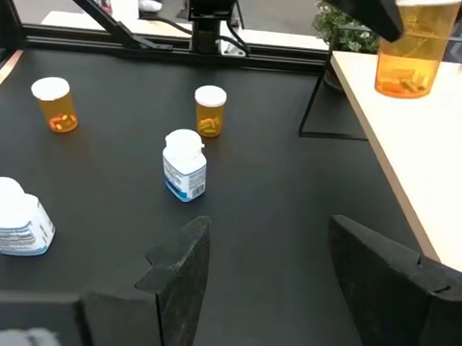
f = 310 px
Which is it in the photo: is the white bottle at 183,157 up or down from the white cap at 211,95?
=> Down.
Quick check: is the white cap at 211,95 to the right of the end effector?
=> No.
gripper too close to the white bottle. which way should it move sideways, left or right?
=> Right.
